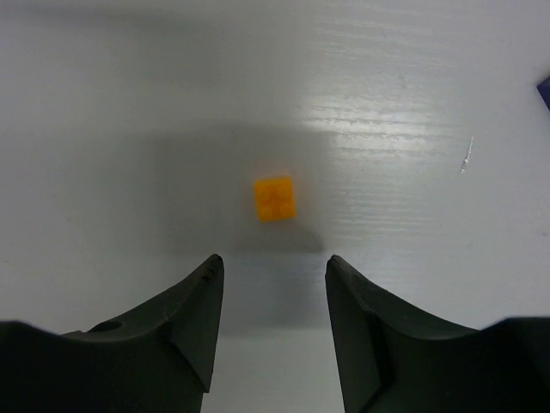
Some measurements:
[request] Report the depth value at the spot at pixel [406, 295]. Give it in centimeters. Leave out the unit.
[reply] 17
[request] Range to the spot at pixel [149, 140], in centimeters? Leave out the unit.
[reply] 14
[request] The spot at pixel [315, 139] is how far from the camera, in centimeters? Leave out the unit.
[reply] 14
[request] Range to the spot at pixel [457, 212], in centimeters? Leave out the unit.
[reply] 16
[request] Tell me the distance from the viewpoint to the spot at pixel [369, 121]. Give it in centimeters. Leave out the unit.
[reply] 14
[request] What is the depth value of the spot at pixel [217, 58], in centimeters? Leave out the unit.
[reply] 13
